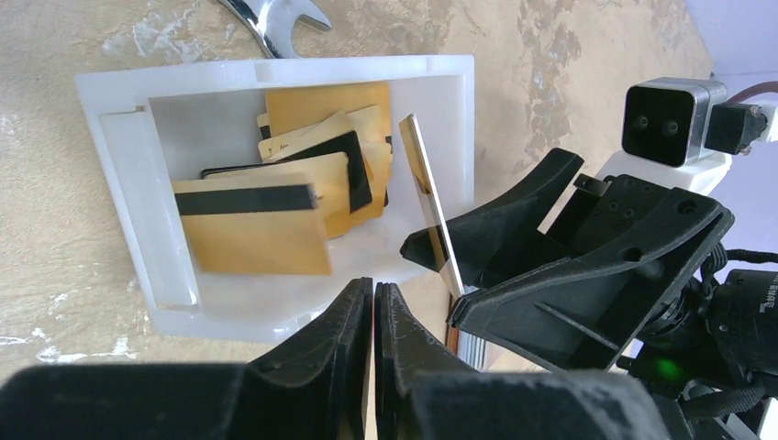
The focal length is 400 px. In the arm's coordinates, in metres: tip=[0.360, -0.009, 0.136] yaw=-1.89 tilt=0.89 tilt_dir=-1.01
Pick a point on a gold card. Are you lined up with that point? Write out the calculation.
Gold card: pixel (252, 222)
Where the gripper would land if lowered vertically: (304, 254)
Gap right in the picture ≈ -0.018 m
Gap up in the picture ≈ 0.015 m
Picture right, in the arm's axes = (cos(yaw), sin(yaw)) = (cos(-1.89), sin(-1.89)) = (-0.314, -0.949)
Picture up, in the arm's axes = (-sin(yaw), cos(yaw)) = (0.949, -0.314)
Move = gap right * picture right + gap up * picture up = -0.018 * (-0.314, -0.949) + 0.015 * (0.949, -0.314) = (0.020, 0.012) m
Goal = tip + move = (0.360, -0.009) + (0.020, 0.012) = (0.380, 0.003) m
Length of the move = sqrt(0.020^2 + 0.012^2) = 0.023 m
Lined up (within 0.02 m)? 0.023 >= 0.02, so no
